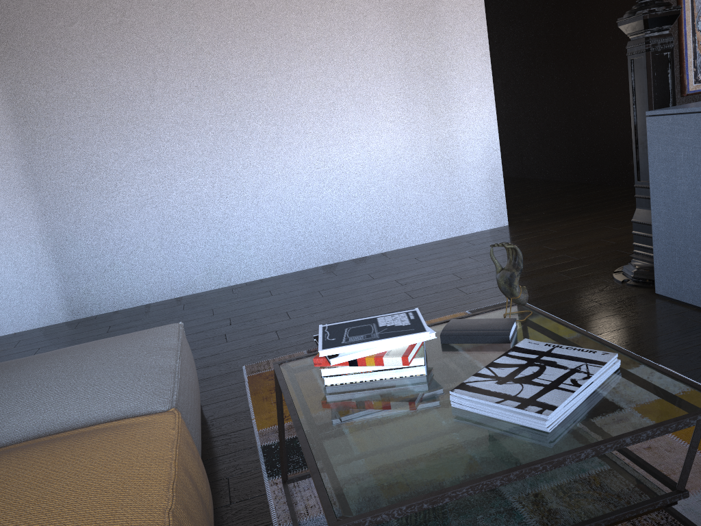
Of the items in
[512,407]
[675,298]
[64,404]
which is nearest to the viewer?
[512,407]

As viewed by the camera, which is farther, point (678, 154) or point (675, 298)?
point (675, 298)

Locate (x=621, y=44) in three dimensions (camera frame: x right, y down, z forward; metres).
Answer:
(2.40, -1.97, 5.38)

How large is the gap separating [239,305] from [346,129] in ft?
5.05

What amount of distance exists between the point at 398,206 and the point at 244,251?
121 centimetres

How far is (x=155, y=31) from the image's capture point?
4.04m

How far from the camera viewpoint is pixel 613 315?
267 centimetres

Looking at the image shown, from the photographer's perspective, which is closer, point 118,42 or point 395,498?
point 395,498

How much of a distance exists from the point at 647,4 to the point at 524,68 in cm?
440

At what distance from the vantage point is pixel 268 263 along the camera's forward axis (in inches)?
177

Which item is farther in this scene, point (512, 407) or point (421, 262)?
point (421, 262)

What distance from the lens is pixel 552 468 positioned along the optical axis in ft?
3.43

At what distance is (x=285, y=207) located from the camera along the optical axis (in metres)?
4.46

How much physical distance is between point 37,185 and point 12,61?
31.1 inches

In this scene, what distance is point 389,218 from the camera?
4667 mm

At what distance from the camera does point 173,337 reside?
2.25m

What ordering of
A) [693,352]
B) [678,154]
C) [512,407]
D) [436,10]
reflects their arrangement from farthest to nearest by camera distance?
[436,10] > [678,154] > [693,352] > [512,407]

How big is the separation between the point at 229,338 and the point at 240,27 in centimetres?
221

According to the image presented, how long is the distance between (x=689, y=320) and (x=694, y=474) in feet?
3.71

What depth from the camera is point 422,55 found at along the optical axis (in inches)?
177

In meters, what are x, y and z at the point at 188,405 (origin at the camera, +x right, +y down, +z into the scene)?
(-0.49, 0.42, 1.85)

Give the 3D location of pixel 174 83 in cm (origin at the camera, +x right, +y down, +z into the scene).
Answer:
(-119, -125, 412)

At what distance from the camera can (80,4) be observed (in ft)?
12.8
